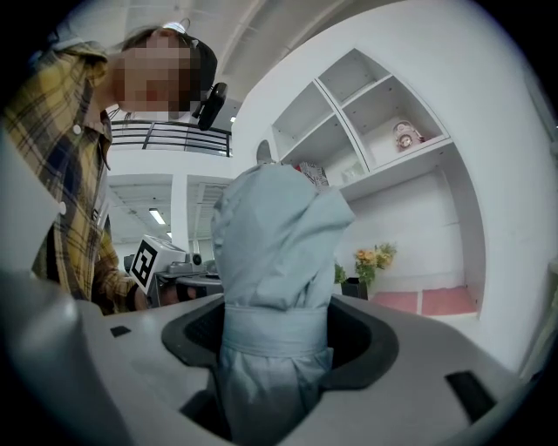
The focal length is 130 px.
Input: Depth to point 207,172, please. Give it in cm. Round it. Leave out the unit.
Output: 182
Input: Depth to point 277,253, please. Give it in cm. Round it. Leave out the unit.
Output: 8
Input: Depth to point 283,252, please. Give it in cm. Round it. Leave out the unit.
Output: 8
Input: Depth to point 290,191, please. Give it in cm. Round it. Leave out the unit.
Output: 9
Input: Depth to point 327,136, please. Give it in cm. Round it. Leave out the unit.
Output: 56
